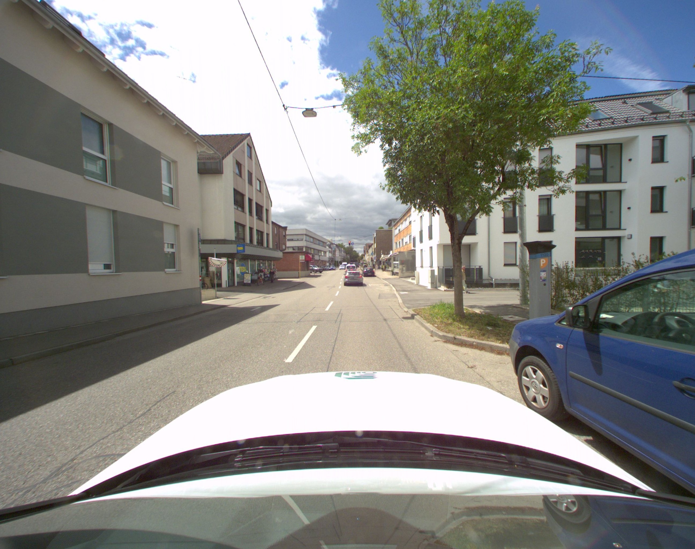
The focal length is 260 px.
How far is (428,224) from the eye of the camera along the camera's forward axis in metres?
21.1

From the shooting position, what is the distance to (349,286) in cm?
2429

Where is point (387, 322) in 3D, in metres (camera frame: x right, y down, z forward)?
(1.05, 1.46, 7.69)

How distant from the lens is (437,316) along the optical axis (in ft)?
25.6

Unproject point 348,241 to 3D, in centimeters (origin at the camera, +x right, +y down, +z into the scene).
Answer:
(-81, -645, 5447)

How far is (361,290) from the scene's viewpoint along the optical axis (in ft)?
65.9

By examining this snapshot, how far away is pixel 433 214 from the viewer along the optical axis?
7394 millimetres

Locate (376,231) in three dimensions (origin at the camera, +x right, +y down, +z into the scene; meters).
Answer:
(6.62, -11.36, 71.86)

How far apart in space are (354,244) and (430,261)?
34995mm

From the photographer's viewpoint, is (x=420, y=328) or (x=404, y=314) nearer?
(x=420, y=328)

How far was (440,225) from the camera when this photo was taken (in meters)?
18.3

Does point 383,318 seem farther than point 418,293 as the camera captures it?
No

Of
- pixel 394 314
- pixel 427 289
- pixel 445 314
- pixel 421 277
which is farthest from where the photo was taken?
pixel 421 277

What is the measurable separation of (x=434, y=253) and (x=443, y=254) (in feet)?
2.28

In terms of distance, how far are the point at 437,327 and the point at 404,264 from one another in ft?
92.2

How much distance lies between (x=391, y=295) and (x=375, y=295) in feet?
3.25

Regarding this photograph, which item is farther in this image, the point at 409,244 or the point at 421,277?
the point at 409,244

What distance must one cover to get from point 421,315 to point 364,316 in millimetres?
1854

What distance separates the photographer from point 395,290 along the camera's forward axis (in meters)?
18.8

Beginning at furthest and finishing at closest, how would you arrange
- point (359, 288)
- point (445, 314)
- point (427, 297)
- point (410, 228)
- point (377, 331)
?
point (410, 228)
point (359, 288)
point (427, 297)
point (445, 314)
point (377, 331)

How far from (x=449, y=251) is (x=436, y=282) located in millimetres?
2439

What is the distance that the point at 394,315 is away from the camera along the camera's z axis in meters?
8.99

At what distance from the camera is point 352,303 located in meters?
12.4
